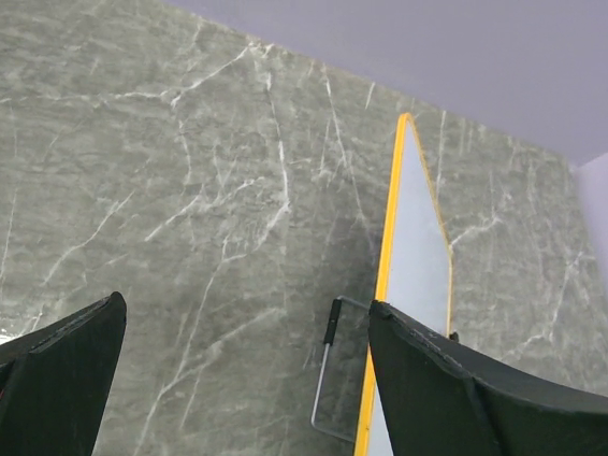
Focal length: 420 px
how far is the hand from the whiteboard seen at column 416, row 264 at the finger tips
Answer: 10.5 inches
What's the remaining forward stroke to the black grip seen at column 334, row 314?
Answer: 7.1 inches
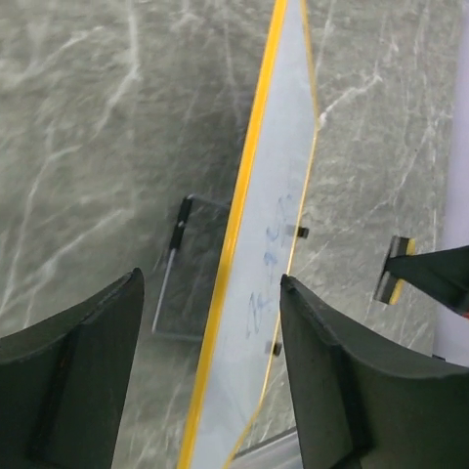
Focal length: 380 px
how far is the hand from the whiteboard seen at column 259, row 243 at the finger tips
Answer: 4.8 inches
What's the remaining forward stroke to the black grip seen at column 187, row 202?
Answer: 7.9 inches
